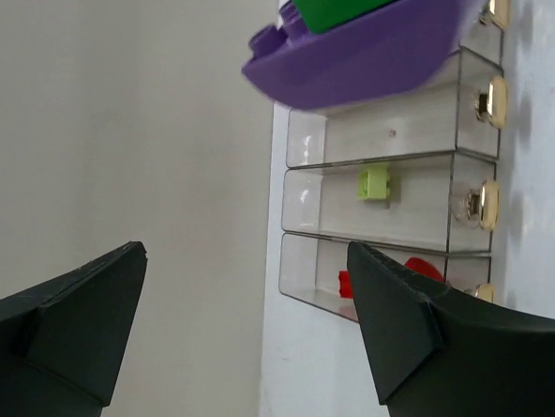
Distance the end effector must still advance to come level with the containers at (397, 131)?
Along where the gripper points, the separation between its tips and the containers at (397, 131) is 23.6 centimeters.
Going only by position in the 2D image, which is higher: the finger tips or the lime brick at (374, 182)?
The lime brick at (374, 182) is higher in the 2D image.
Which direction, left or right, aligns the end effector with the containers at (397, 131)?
Compared with the jaws, the containers at (397, 131) are off to the right.
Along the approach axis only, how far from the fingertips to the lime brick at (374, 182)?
Along where the gripper points, the separation between its tips and the lime brick at (374, 182) is 18.1 centimeters.
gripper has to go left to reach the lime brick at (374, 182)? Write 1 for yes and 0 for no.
0
